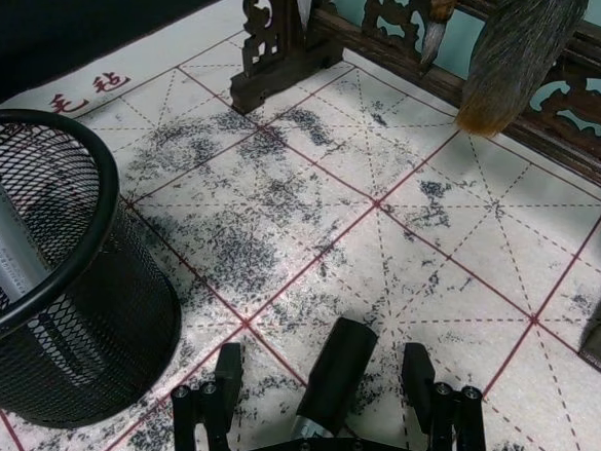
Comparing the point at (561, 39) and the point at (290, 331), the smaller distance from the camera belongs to the point at (561, 39).
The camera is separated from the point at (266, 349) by 19 cm.
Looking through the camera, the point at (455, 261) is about 21 cm away.
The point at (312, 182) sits 24 cm from the camera.
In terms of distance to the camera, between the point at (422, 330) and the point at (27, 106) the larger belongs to the point at (27, 106).
